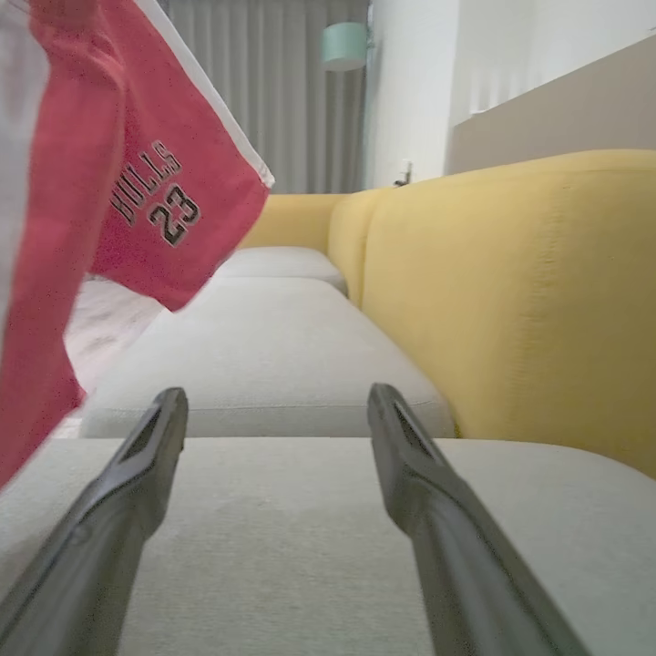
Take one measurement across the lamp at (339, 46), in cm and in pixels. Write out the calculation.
True size ≈ 27.6 cm
Opposite edges: (322, 46), (367, 46)
Size in pixels = 367 - 322 = 45 px
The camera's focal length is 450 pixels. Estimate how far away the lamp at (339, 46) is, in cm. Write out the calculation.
Depth = focal length × true size / size in pixels = 450 × 27.6 / 45 = 276.0 cm
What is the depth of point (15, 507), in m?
0.343
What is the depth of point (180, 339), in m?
0.852
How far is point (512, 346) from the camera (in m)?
0.576
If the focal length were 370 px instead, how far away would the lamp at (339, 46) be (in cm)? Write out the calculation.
Depth = focal length × true size / size in pixels = 370 × 27.6 / 45 = 226.9 cm
